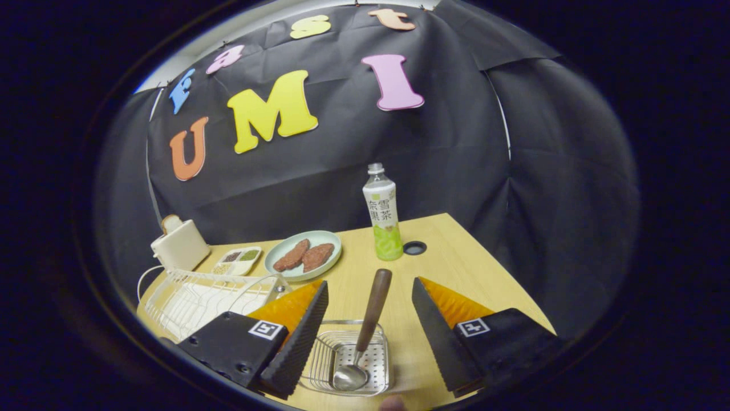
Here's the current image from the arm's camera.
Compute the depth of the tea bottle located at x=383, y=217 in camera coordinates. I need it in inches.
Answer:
Around 13.3 inches.
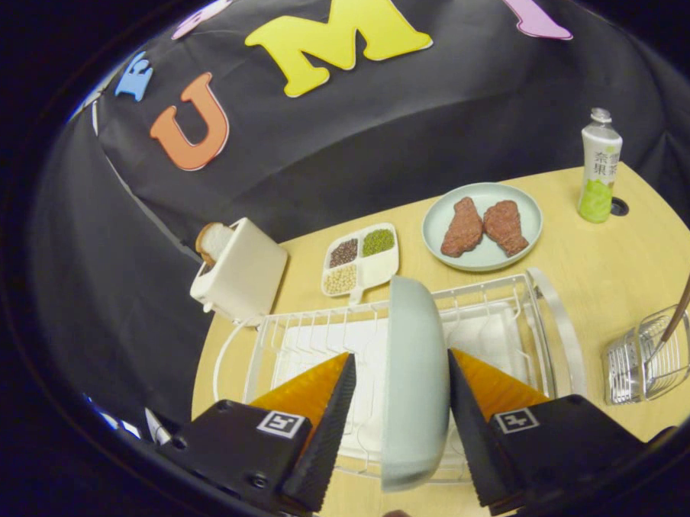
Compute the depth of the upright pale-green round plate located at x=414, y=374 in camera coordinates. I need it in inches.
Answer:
Around 3.7 inches.
